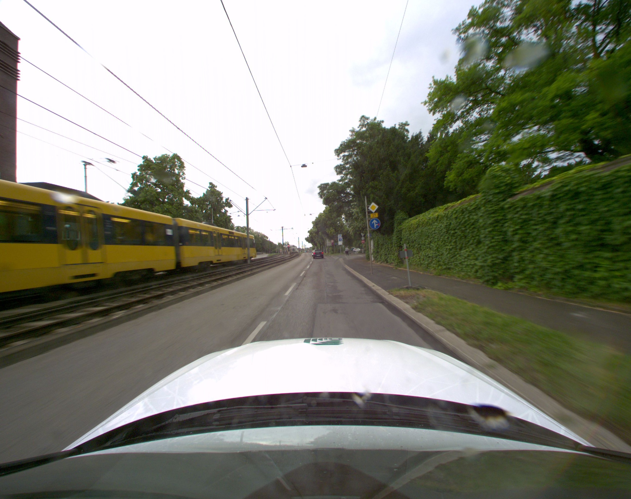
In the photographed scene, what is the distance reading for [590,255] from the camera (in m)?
4.66

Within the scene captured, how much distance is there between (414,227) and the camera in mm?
12930

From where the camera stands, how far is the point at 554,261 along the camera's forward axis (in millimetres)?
5371

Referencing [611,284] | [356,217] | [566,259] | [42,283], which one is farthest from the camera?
[356,217]

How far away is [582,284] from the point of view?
4.84 m

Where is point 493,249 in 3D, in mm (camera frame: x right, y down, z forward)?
(5138, 48, 6981)

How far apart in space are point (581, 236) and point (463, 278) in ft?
12.7

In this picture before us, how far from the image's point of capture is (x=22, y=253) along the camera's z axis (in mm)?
6626

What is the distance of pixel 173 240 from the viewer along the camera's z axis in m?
13.6

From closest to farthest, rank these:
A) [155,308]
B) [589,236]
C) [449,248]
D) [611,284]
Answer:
1. [611,284]
2. [589,236]
3. [155,308]
4. [449,248]

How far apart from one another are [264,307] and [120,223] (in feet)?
26.8

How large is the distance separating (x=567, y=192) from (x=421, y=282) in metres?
4.72

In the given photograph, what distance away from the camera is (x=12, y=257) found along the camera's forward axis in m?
6.39

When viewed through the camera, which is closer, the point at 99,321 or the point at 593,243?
the point at 593,243

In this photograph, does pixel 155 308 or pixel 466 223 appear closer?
pixel 155 308

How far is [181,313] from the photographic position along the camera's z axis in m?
6.08

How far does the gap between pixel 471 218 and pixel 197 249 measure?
15.7 metres

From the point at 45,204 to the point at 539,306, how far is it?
43.9ft

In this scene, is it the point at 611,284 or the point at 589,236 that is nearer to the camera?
the point at 611,284

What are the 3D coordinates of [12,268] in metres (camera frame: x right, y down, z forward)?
(-8.32, 0.55, 6.38)

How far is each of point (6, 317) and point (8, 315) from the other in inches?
3.1

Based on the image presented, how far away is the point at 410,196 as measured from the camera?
1490 cm

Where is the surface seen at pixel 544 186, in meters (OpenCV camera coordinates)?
(5.63, -1.53, 5.92)
